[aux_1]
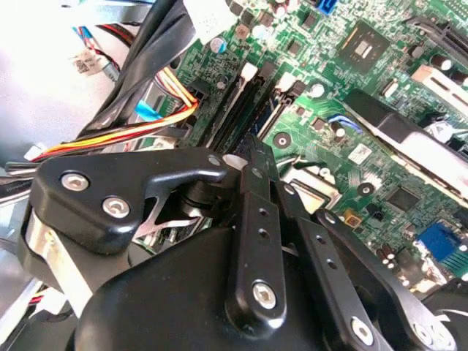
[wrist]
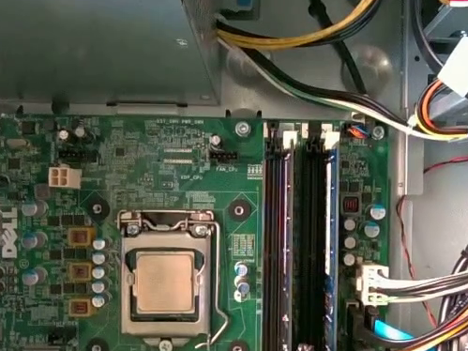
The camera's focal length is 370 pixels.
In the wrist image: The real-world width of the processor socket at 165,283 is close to 49 mm.
